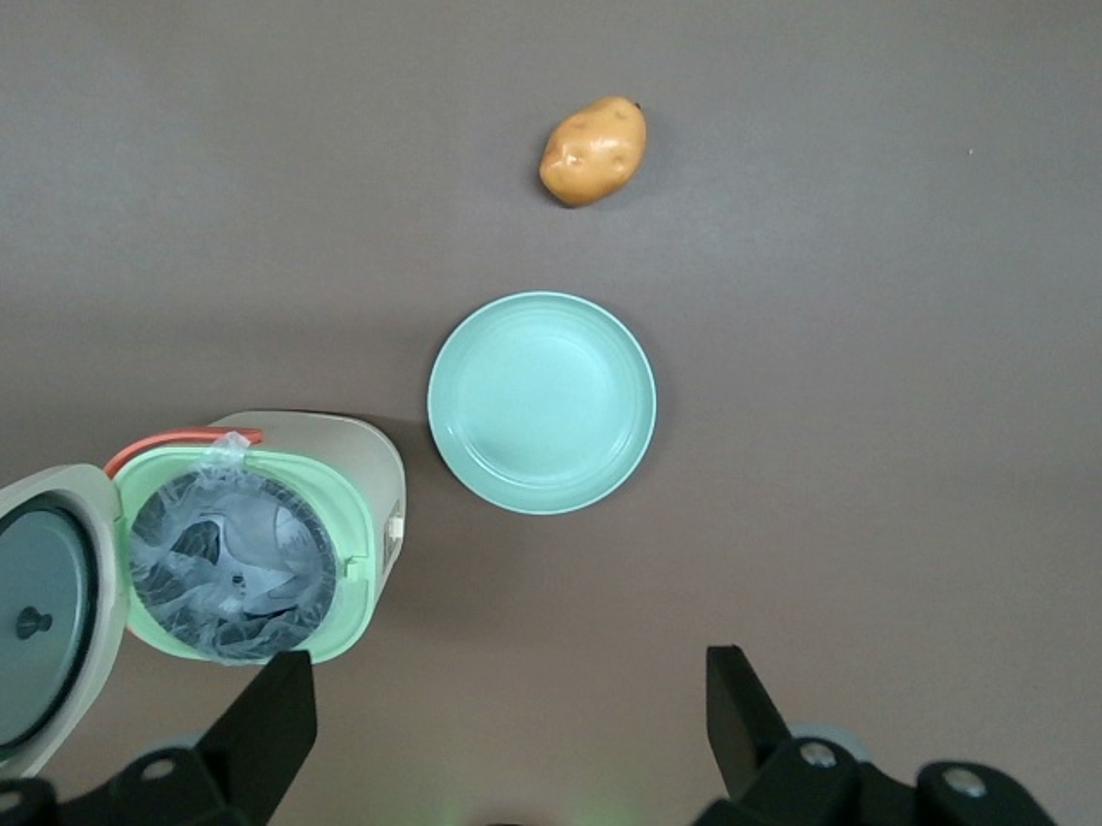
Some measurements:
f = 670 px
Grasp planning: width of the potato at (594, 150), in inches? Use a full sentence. In reality, the potato at (594, 150) is 3.6 inches wide.
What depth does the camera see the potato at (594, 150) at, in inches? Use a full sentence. Relative to the camera, the potato at (594, 150) sits at a depth of 20.2 inches.
